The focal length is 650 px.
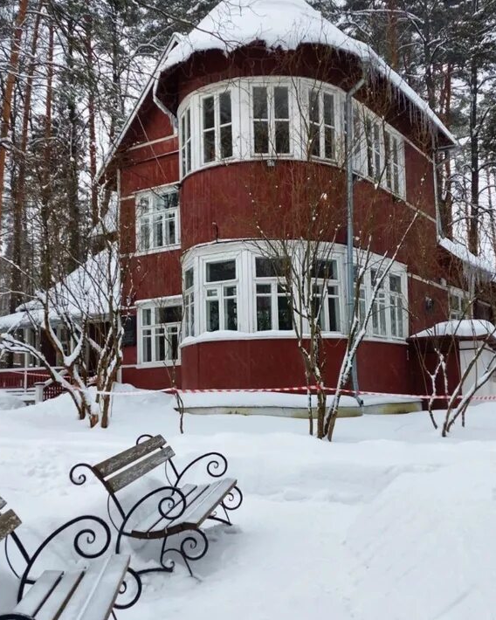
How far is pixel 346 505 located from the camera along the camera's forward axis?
6.52 meters

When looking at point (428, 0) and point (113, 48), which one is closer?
point (113, 48)

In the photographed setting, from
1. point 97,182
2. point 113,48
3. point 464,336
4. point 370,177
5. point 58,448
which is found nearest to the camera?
point 113,48

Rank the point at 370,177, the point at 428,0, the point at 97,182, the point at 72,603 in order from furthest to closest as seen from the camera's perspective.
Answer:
1. the point at 428,0
2. the point at 97,182
3. the point at 370,177
4. the point at 72,603

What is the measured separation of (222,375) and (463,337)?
21.7ft

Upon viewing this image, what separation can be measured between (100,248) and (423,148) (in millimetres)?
7749

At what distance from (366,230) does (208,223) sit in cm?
391

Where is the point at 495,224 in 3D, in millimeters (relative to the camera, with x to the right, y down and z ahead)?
(4817, -1655, 12391)

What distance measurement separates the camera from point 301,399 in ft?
40.9

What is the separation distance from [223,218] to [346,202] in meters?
2.79

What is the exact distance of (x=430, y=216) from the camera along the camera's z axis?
16.6m

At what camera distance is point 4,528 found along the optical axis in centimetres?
336

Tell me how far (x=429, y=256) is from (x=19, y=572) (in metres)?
11.8

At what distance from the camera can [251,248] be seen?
13322mm

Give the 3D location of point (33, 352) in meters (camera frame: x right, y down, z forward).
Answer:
(-4.01, 0.80, 12.37)

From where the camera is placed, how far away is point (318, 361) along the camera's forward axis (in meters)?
10.1

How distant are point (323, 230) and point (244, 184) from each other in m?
4.12

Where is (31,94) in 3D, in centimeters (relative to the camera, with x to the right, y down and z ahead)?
(-249, -248, 763)

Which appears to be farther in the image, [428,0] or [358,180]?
[428,0]

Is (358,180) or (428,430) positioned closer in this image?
(428,430)

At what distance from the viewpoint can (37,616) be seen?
2.99 meters

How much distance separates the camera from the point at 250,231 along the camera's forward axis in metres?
12.9

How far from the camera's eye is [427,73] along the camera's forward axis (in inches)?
995
